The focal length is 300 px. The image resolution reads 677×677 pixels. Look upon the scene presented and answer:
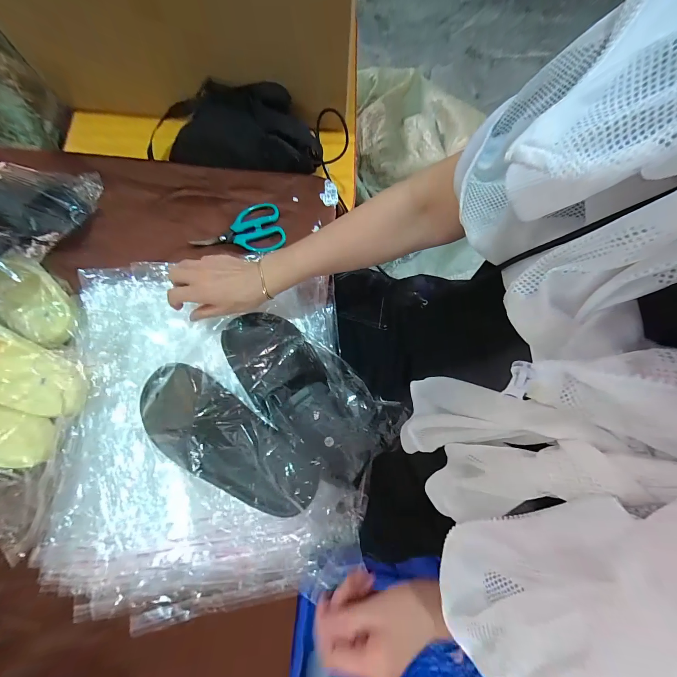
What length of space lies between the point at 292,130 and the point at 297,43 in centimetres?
14.5

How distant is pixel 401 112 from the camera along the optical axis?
3.230 feet

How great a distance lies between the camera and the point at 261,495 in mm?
372

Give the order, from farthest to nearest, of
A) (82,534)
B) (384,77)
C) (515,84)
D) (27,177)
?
(515,84)
(384,77)
(27,177)
(82,534)

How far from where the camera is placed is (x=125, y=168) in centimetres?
51.7

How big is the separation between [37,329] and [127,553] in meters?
0.340

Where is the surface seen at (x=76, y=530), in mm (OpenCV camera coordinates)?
(-342, 249, 389)

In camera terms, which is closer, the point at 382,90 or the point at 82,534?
the point at 82,534

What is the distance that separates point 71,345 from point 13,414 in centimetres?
10.9

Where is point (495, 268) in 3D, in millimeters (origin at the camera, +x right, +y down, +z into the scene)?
(139, -63, 269)

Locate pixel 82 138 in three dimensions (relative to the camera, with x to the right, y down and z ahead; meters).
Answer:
(-0.515, -0.402, 0.594)

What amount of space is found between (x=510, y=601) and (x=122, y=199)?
698 millimetres

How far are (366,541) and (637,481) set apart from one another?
1.317 ft

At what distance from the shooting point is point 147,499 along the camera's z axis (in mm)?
399

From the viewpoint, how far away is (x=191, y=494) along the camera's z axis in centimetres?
40.9

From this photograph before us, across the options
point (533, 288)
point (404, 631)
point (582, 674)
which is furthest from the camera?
point (404, 631)

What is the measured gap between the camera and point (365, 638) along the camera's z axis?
0.268 meters

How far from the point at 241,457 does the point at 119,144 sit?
0.695 meters

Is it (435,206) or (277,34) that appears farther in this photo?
(277,34)

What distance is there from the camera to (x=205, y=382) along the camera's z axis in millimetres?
427

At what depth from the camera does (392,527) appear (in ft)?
1.448

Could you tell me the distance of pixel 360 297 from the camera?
1.589 feet

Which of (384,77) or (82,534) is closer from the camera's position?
(82,534)
